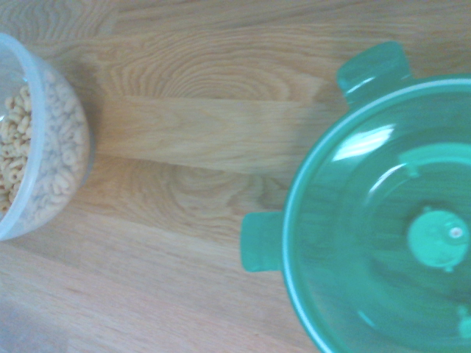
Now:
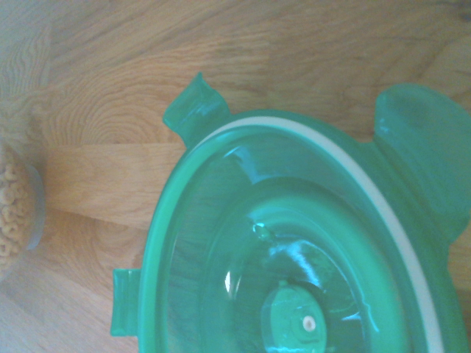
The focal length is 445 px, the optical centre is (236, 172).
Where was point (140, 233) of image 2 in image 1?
[241, 177]
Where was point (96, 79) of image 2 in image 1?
[191, 38]
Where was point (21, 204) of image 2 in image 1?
[86, 145]
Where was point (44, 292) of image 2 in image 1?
[83, 235]
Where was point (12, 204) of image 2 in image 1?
[83, 143]
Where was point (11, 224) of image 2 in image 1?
[80, 164]
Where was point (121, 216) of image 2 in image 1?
[216, 163]
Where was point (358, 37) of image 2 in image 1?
out of view
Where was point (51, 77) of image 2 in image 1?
[117, 30]
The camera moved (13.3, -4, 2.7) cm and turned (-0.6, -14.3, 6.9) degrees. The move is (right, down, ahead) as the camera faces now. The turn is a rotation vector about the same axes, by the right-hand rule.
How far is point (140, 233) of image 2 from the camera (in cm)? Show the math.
In image 1: (241, 177)
Lens distortion: small
With the camera's turn undone = (241, 177) rotated by (0.6, 14.3, -6.9) degrees = (355, 165)
Shift in x = 355 - 140 = 215 px
Pixels from centre = 355 - 236 = 119 px
Depth = (focal length × move right - pixels from centre × move ahead) / shift = (445 × 13.3 - 119 × 2.7) / 215 = (5918.5 - 321.3) / 215 = 5597.2 / 215 = 26.0 cm
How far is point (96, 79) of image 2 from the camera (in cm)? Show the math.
In image 1: (191, 38)
Lens distortion: small
With the camera's turn undone = (191, 38) rotated by (0.6, 14.3, -6.9) degrees = (286, 32)
Shift in x = 286 - 96 = 190 px
Pixels from centre = 286 - 236 = 50 px
Depth = (focal length × move right - pixels from centre × move ahead) / shift = (445 × 13.3 - 50 × 2.7) / 190 = (5918.5 - 135) / 190 = 5783.5 / 190 = 30.4 cm
